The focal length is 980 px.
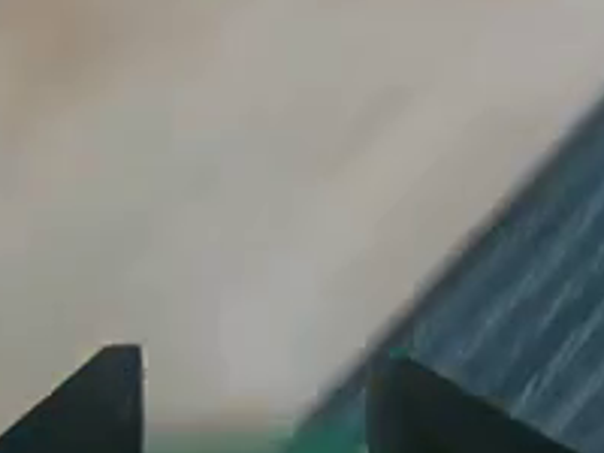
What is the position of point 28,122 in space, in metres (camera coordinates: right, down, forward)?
(-0.048, -0.018, 0.166)

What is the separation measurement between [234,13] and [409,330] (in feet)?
0.215

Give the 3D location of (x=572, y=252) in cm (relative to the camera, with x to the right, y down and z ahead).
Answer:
(4.9, 0.5, 18.8)

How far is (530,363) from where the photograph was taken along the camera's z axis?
18.3cm

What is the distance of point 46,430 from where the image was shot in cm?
8.2

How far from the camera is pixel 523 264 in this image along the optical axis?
0.608 feet

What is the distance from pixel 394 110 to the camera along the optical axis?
0.603 ft

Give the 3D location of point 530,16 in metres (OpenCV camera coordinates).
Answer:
(0.043, -0.040, 0.194)

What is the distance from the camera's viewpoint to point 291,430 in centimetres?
17.0

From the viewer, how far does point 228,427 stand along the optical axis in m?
0.167

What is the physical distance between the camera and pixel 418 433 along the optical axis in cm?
9.1

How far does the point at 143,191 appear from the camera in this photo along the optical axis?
0.557ft

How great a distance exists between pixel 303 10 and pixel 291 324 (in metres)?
0.058

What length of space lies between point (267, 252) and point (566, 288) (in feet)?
0.185

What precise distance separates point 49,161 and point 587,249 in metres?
0.100

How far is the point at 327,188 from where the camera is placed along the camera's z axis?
17.8cm

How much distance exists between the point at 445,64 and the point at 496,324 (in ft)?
0.161

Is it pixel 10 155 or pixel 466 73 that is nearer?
pixel 10 155

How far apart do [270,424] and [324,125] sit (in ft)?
0.178

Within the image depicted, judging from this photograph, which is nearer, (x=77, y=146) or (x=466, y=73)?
(x=77, y=146)
